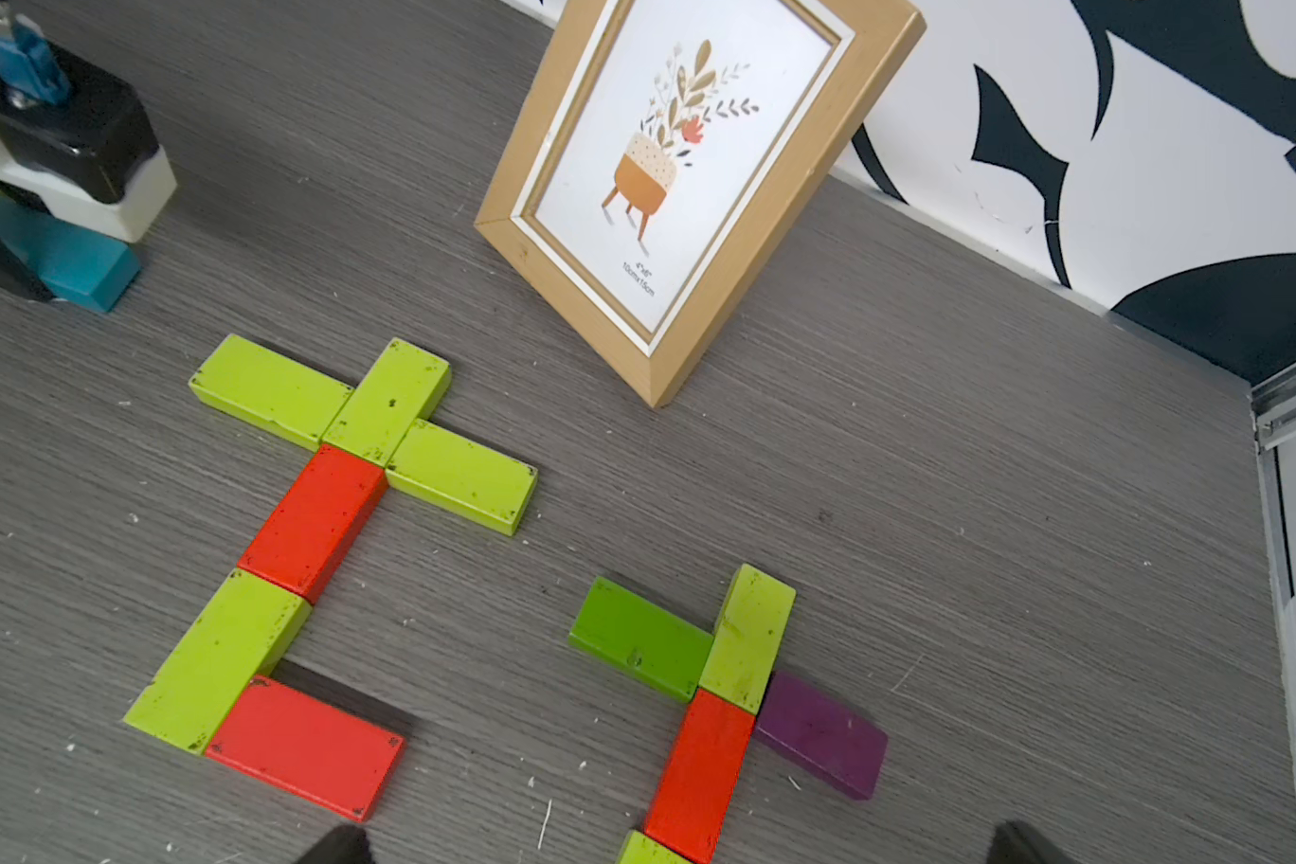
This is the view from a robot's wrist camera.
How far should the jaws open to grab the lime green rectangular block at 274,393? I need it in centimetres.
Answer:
Approximately 3.2 cm.
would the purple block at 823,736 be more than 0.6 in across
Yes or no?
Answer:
Yes.
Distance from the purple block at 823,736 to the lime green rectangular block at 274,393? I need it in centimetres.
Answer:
Approximately 28.4 cm.
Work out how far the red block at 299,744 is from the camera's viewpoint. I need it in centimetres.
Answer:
Approximately 23.3 cm.
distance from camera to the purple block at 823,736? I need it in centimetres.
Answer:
Approximately 28.0 cm.
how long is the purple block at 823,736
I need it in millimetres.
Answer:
Approximately 59 mm.
